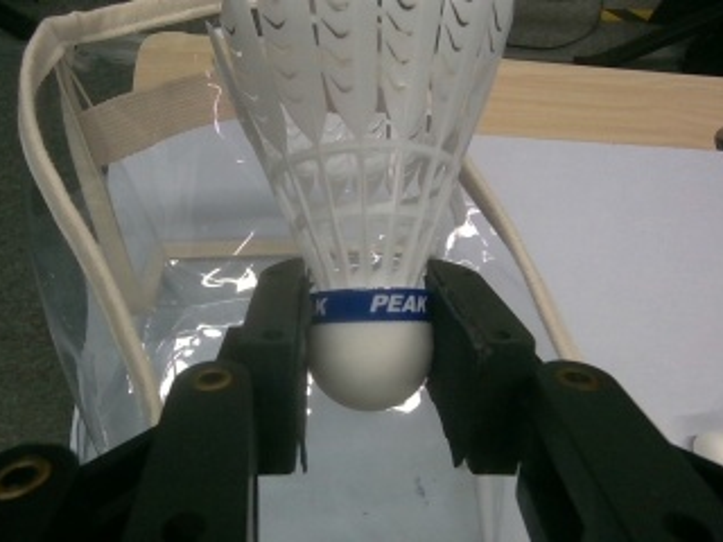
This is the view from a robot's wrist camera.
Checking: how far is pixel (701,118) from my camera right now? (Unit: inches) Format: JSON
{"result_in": 19.4}

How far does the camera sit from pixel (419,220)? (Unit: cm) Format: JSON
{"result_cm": 9.1}

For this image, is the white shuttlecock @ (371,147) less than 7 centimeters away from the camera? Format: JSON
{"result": false}

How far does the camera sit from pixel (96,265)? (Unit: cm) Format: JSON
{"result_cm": 12.6}

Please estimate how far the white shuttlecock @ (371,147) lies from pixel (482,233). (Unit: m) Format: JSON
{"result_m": 0.296}

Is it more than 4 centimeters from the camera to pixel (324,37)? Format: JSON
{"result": true}

